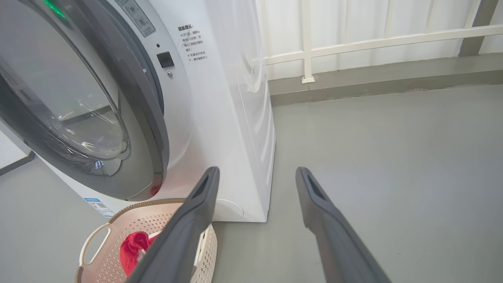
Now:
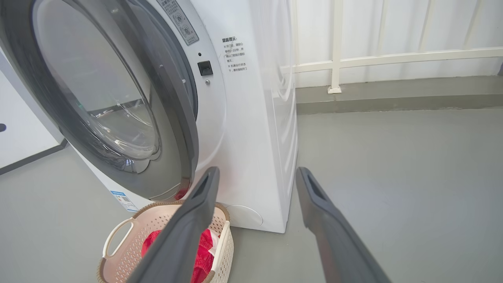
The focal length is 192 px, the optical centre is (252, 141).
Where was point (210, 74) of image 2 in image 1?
[171, 65]
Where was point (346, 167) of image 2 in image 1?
[322, 153]
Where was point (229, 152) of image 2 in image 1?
[200, 146]
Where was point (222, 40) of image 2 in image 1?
[178, 28]
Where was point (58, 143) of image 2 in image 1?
[26, 155]
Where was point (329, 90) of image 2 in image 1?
[303, 80]
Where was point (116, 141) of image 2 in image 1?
[83, 143]
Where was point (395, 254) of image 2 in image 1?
[371, 230]
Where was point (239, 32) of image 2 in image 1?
[194, 19]
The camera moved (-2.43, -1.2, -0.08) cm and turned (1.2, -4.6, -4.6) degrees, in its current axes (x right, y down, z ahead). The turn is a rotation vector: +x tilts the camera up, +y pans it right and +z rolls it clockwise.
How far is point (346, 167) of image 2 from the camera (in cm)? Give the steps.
Match in image 1: (322, 153)
Lens distortion: small
Corrected for the turn = (322, 153) rotated by (-1.2, 4.6, 4.6) degrees = (339, 164)
Parallax in x = 339 - 346 = -7 px, too small to triangulate
Estimated depth ≈ 67.0 cm
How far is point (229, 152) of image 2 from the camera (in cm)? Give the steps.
Match in image 1: (200, 146)
Lens distortion: small
Corrected for the turn = (200, 146) rotated by (-1.2, 4.6, 4.6) degrees = (216, 146)
Parallax in x = 216 - 229 = -13 px
Pixels from centre = 216 - 252 = -36 px
Depth = (focal length * move right - pixels from centre * move ahead) / parallax = (192 * (-2.43) - (-36) * (-0.08)) / (-13) = (-466.56 - 2.88) / (-13) = -469.44 / (-13) = 36.1 cm
